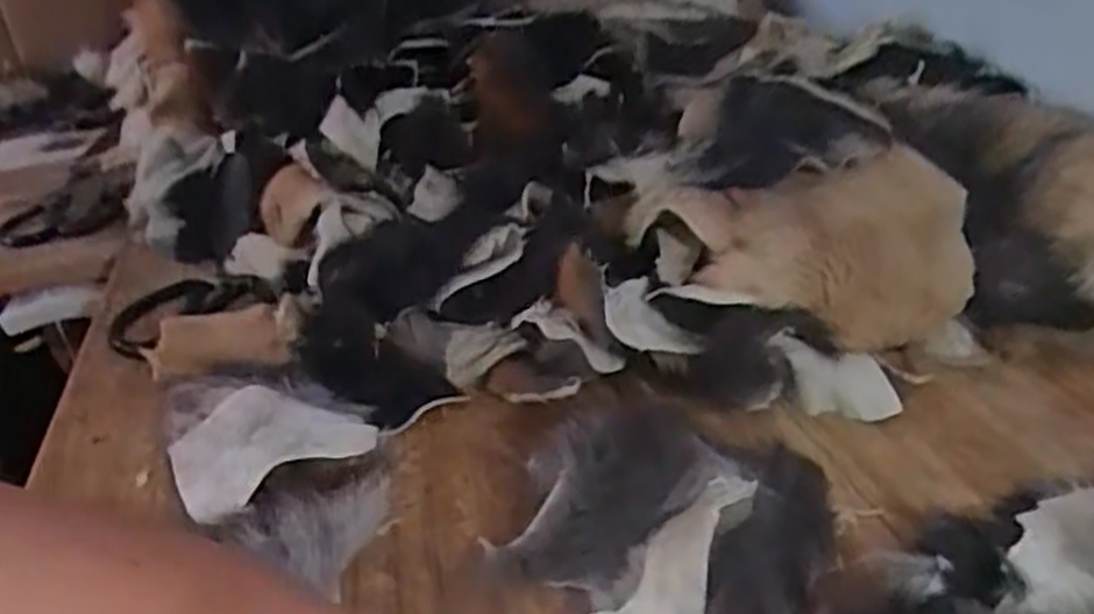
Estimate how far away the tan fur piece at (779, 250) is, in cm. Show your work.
Edge pixels: (630, 244), (954, 178)
True size ~ 21.1 cm
Size in pixels = sqrt((954 - 630)**2 + (244 - 178)**2) = 331 px
Focal length ~ 890 px
Depth = focal length * true size / size in pixels = 890 * 21.1 / 331 = 56.7 cm
